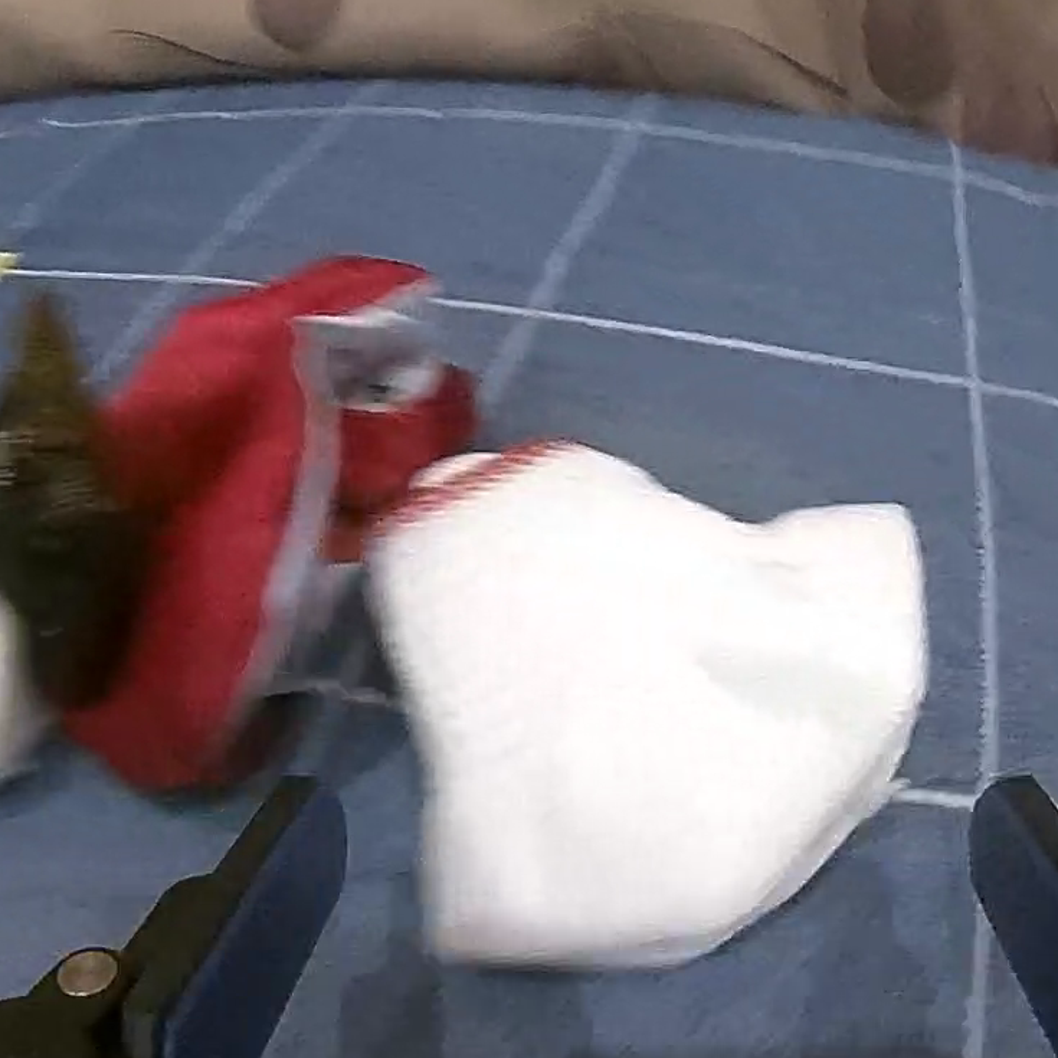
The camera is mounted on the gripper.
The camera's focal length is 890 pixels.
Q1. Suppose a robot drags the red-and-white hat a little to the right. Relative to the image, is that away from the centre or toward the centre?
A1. Toward the centre.

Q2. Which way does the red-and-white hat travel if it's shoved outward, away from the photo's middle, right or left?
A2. Left.

